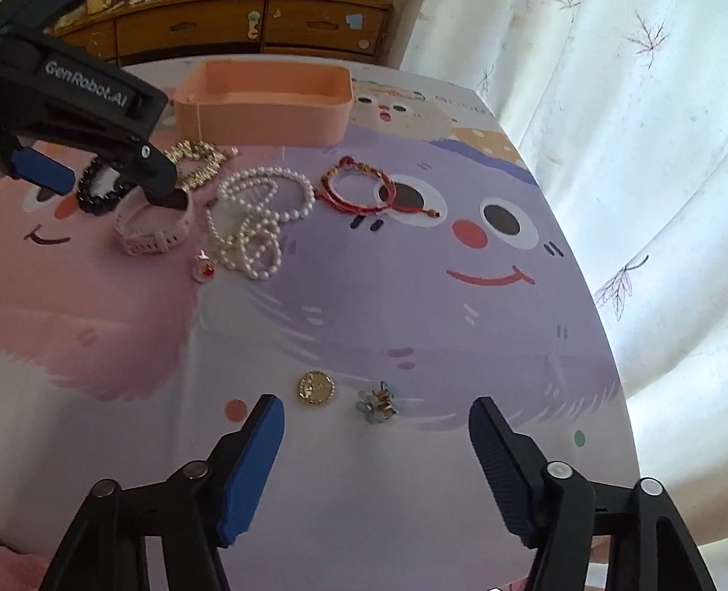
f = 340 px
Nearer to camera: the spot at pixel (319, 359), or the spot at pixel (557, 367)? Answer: The nearer one is the spot at pixel (319, 359).
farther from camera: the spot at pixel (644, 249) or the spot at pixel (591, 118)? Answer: It's the spot at pixel (591, 118).
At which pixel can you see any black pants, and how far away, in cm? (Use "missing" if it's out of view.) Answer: missing
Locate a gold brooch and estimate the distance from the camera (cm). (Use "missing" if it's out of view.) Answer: (315, 388), 18.5 cm
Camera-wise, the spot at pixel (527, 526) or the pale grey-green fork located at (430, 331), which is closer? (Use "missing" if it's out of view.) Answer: missing
